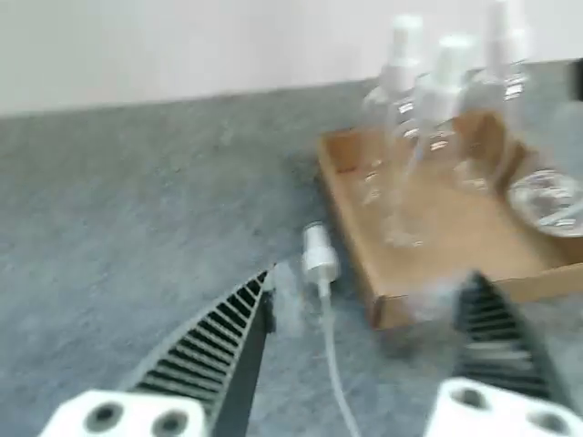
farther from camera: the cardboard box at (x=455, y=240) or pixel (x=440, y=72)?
The cardboard box at (x=455, y=240)

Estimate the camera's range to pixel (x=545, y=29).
About 42.8 centimetres

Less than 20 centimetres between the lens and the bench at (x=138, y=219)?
No

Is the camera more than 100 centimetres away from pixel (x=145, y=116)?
No

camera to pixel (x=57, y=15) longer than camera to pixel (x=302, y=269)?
Yes

